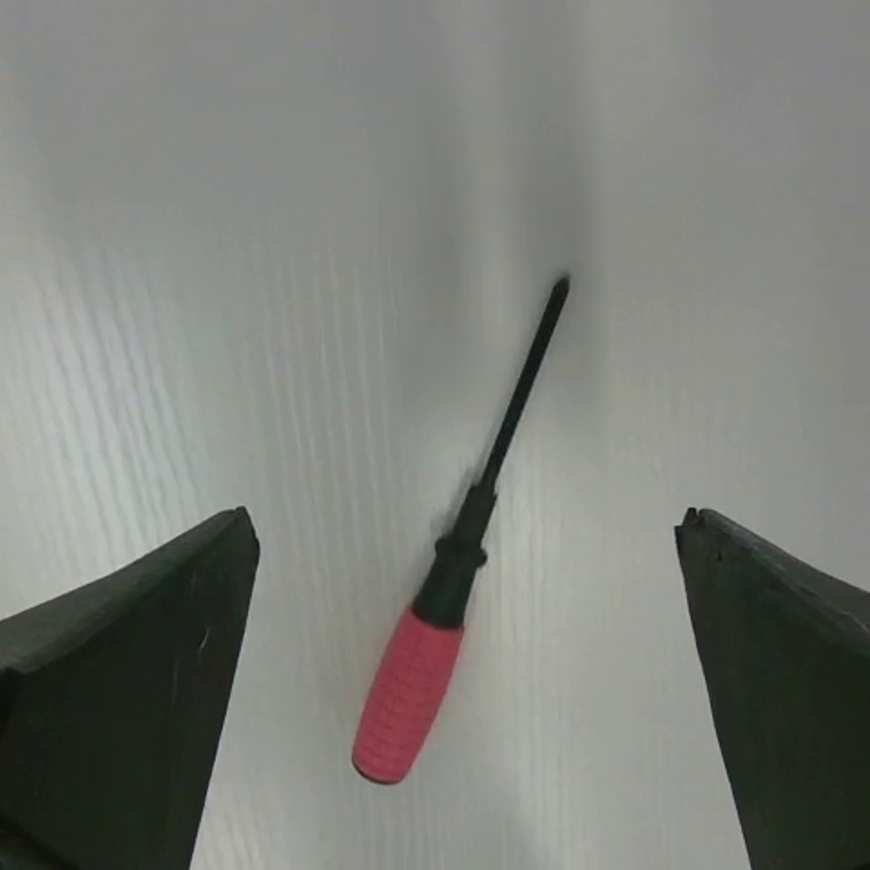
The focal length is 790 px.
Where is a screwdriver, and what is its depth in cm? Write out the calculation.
Position in the image: (412, 678)
Edge pixels: (373, 780), (567, 276)
Span in the image = sqrt((567 - 373)^2 + (780 - 276)^2) = 540 px
Actual span ≈ 17.3 cm
Distance from the camera = focal length * actual span / span in the image = 790 * 17.3 / 540 = 25.3 cm
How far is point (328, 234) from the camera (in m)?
0.226
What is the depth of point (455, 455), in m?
0.248
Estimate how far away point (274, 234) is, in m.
0.224
